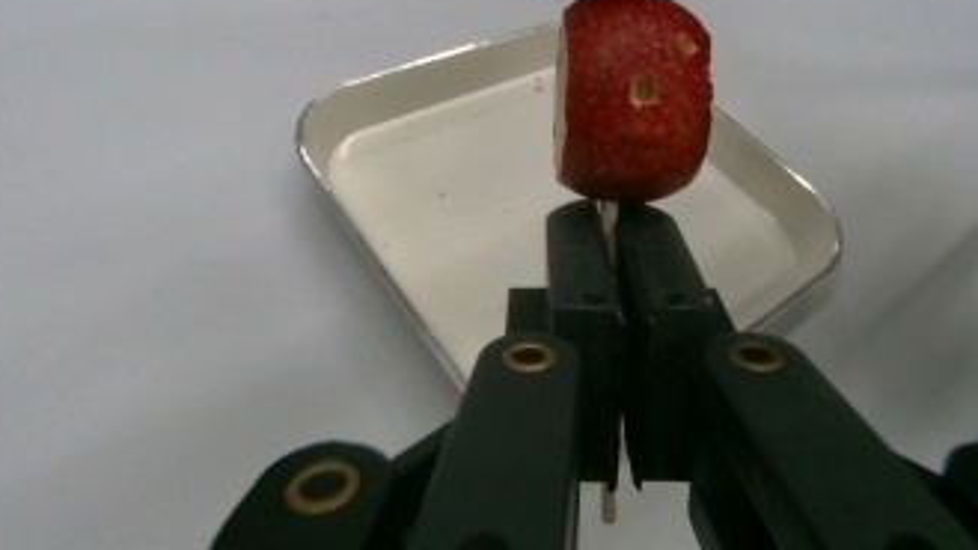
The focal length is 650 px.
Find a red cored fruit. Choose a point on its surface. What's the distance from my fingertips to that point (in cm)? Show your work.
Where the fingertips would meet: at (593, 260), depth ≈ 11.4 cm
Red cored fruit: at (631, 60), depth ≈ 8.7 cm
Ahead = object depth - fingertip depth = 8.7 - 11.4 = -2.7 cm
Right of the fingertips ≈ 0.3 cm
Down from the fingertips ≈ -2.9 cm
Straight-line distance = √(ahead² + right² + down²) = √((-2.7)² + 0.3² + (-2.9)²) = 4.0 cm
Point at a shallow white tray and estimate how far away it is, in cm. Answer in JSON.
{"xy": [420, 138], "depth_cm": 24.1}
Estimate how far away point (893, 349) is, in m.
0.219
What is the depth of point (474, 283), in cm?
20.3
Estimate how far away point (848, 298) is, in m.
0.230
